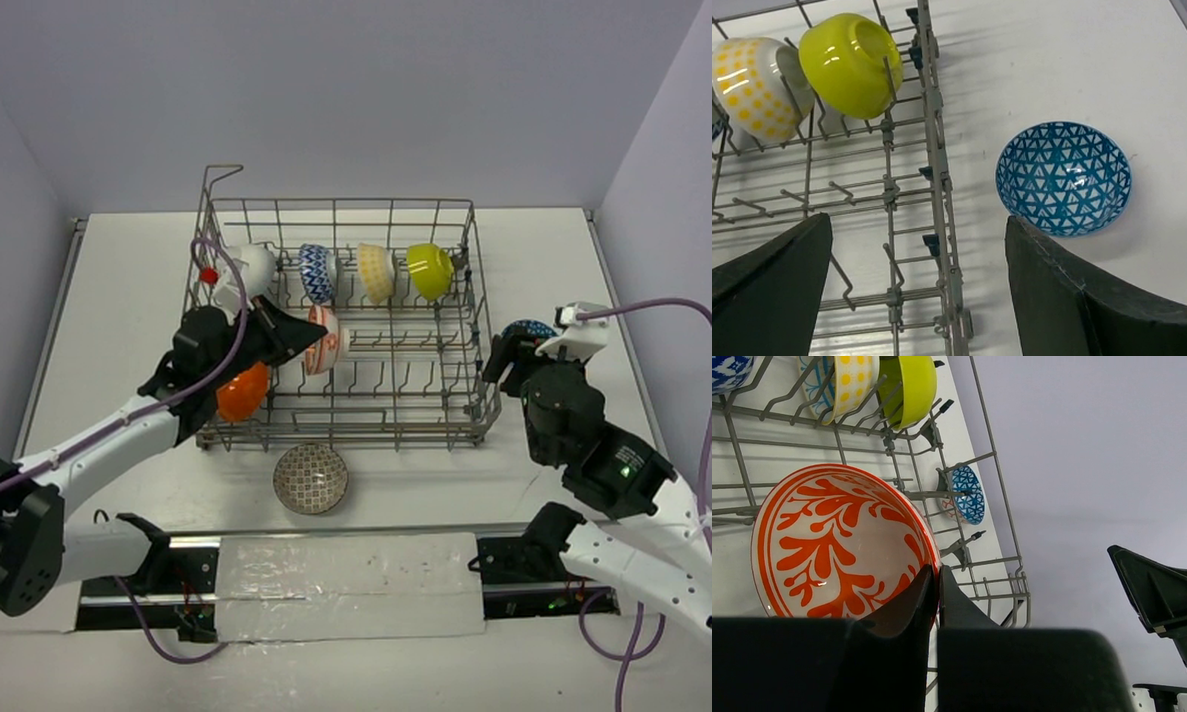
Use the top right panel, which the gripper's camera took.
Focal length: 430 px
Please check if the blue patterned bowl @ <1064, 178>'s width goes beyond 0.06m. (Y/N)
Y
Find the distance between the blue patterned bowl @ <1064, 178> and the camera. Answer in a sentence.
From where the picture was taken, the blue patterned bowl @ <1064, 178> is about 42.4cm away.
